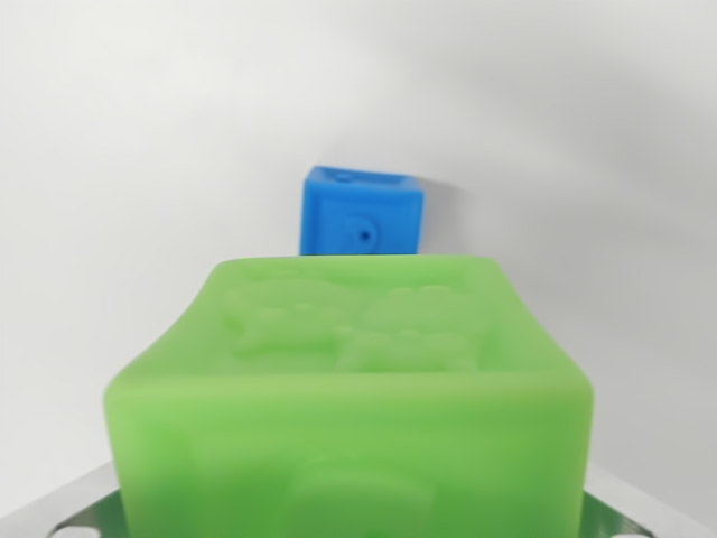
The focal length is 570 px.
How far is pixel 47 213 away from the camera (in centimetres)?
31.0

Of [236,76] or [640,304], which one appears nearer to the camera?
[236,76]

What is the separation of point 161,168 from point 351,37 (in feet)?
0.393

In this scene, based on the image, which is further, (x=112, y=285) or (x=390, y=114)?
(x=112, y=285)

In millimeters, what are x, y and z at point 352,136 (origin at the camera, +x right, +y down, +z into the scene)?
(-8, -70, 297)

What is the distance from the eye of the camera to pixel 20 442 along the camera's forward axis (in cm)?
34.7

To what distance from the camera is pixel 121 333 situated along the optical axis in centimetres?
32.8

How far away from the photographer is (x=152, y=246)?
12.36 inches

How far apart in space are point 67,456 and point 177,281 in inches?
5.34

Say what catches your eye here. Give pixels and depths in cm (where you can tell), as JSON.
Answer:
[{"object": "large green cube", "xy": [353, 392]}, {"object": "smaller-looking blue cube", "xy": [361, 213], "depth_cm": 25.6}]

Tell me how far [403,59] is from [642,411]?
0.243 metres

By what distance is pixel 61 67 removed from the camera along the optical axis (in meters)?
0.290

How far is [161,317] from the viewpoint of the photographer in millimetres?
324

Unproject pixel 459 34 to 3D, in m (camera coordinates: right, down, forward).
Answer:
(0.046, -0.117, 0.283)

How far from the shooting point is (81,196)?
12.09 inches

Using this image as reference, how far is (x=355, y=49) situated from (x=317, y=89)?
27mm

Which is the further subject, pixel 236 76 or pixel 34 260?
pixel 34 260

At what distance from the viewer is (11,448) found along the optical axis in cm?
34.9
